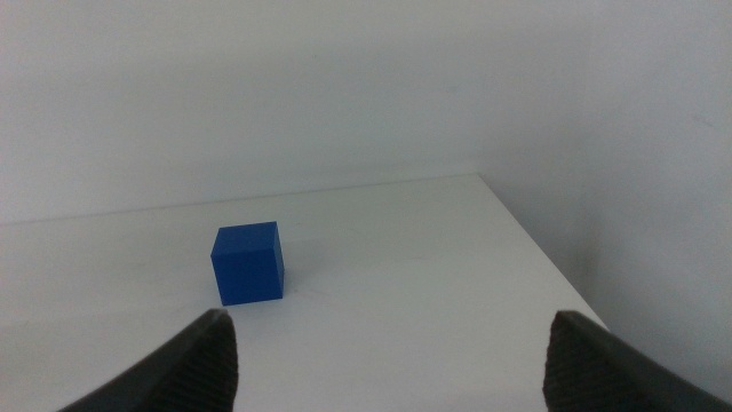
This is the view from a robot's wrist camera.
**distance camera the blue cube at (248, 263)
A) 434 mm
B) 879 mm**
A

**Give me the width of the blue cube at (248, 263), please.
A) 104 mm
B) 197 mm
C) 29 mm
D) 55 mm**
D

